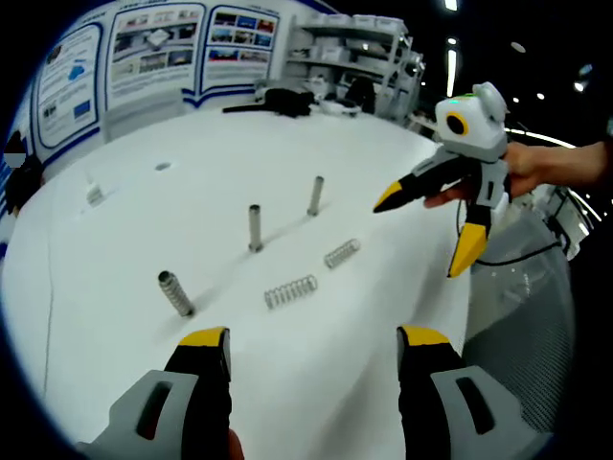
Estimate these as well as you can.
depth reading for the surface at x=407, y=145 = 0.816 meters
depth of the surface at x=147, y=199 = 0.253 meters
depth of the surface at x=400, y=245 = 0.274 meters
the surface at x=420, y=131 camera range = 4.162 meters
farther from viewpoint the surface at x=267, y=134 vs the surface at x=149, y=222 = the surface at x=267, y=134
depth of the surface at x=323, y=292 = 0.201 meters
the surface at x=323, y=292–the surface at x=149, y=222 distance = 0.252 meters
